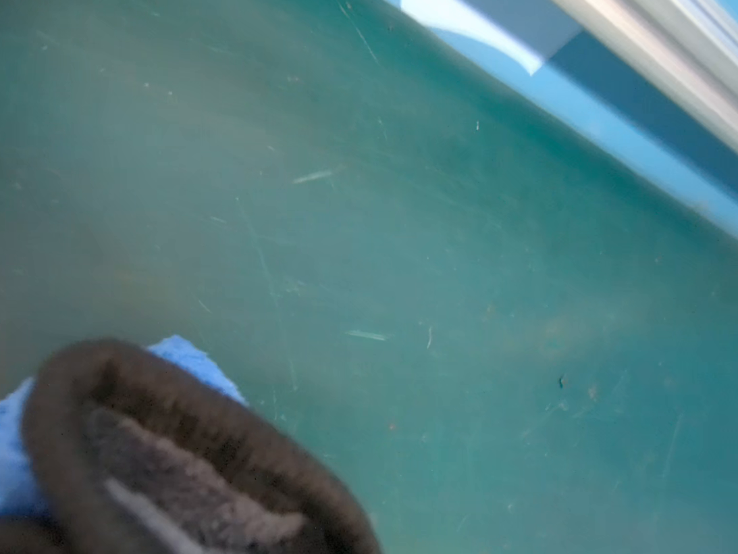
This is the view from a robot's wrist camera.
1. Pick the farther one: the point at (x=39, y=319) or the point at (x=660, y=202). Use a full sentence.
Of the point at (x=39, y=319) and the point at (x=660, y=202), the one with the larger depth is the point at (x=660, y=202).
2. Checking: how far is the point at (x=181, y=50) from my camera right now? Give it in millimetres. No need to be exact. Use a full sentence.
From the look of it, the point at (x=181, y=50) is 188 millimetres from the camera.
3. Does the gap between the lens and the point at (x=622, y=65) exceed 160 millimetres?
Yep
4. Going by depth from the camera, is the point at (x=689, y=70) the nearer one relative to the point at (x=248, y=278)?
Nope
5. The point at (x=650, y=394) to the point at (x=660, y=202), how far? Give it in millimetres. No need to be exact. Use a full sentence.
The point at (x=650, y=394) and the point at (x=660, y=202) are 151 millimetres apart.
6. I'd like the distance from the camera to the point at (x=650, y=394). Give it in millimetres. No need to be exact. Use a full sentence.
From the look of it, the point at (x=650, y=394) is 340 millimetres from the camera.
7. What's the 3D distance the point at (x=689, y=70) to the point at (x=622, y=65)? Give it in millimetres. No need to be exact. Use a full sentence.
A straight line from the point at (x=689, y=70) to the point at (x=622, y=65) would be 35 millimetres long.
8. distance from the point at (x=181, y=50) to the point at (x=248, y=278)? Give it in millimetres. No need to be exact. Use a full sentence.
From the point at (x=181, y=50) to the point at (x=248, y=278) it is 96 millimetres.
